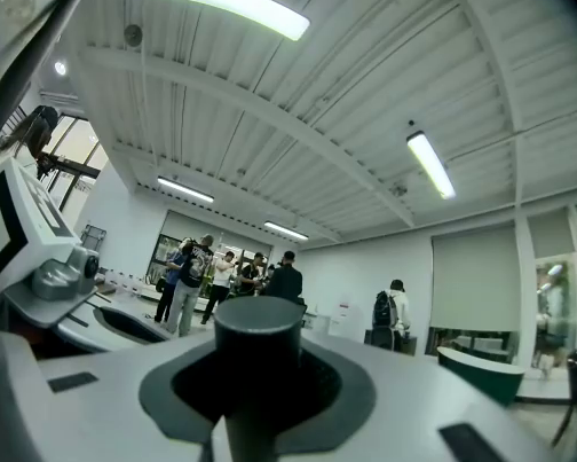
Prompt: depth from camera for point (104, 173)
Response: 313 cm.

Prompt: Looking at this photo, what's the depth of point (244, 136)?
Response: 210 cm.

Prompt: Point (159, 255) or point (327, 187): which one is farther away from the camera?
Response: Point (159, 255).

